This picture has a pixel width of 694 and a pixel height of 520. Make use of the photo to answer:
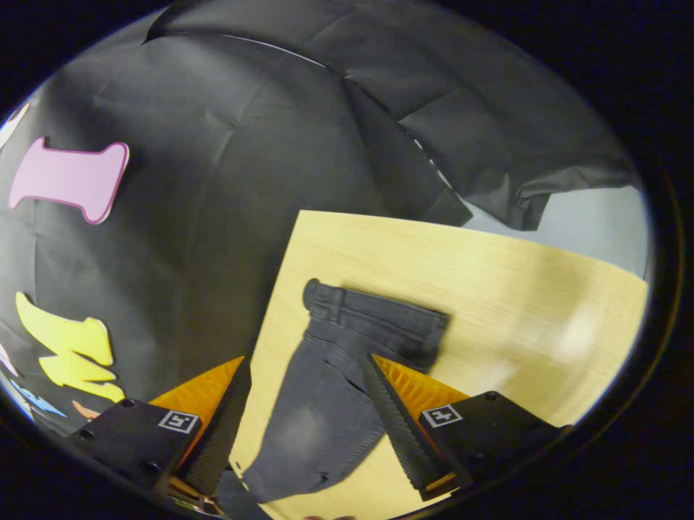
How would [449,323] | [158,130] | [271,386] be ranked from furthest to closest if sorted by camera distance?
1. [271,386]
2. [158,130]
3. [449,323]

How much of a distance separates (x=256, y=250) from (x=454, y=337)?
39.9 cm

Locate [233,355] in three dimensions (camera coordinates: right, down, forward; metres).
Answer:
(-0.260, 0.260, 0.456)

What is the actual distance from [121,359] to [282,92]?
75.0cm

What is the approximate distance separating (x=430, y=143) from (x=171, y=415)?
2.650ft

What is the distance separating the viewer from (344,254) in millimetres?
337

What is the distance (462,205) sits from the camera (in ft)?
2.717

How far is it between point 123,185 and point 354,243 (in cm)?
41.2

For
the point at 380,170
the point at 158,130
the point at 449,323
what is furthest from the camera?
the point at 380,170

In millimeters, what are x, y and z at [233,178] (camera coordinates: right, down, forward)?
(-209, -182, 381)

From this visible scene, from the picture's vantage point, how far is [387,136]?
54.1cm

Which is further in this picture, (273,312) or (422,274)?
(273,312)

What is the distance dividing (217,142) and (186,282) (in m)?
0.316

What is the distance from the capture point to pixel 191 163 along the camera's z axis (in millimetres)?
320

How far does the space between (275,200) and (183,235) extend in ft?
0.655

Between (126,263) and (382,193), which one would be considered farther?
(382,193)

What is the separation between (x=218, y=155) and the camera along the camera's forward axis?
34.9 centimetres

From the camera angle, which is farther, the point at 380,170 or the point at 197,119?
the point at 380,170

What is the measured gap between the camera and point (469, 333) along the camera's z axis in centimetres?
17.4

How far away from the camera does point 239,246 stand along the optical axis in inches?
16.55

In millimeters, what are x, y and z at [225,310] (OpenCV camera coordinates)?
(-249, 122, 425)

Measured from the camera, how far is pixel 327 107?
41.2 cm

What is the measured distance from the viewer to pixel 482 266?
18.2cm
